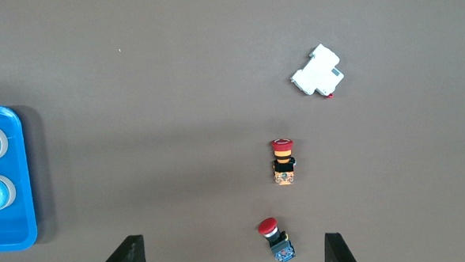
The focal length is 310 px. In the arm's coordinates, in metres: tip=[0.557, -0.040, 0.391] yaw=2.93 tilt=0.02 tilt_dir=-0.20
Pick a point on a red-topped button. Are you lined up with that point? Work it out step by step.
Red-topped button: at (267, 225)
Where the gripper would land: (252, 135)
Offset right in the image: about 0.027 m
Offset up in the image: about -0.163 m
Image right, in the arm's axes = (cos(yaw), sin(yaw)) = (cos(2.93), sin(2.93)) = (-0.978, 0.210)
Image up, in the arm's axes = (-sin(yaw), cos(yaw)) = (-0.210, -0.978)
Move = offset right * image right + offset up * image up = 0.027 * (-0.978, 0.210) + (-0.163) * (-0.210, -0.978) = (0.008, 0.165) m
Target = tip + move = (0.557, -0.040) + (0.008, 0.165) = (0.565, 0.125) m
Length of the move = sqrt(0.008^2 + 0.165^2) = 0.165 m
Lined up (within 0.02 m)? 0.165 >= 0.02, so no
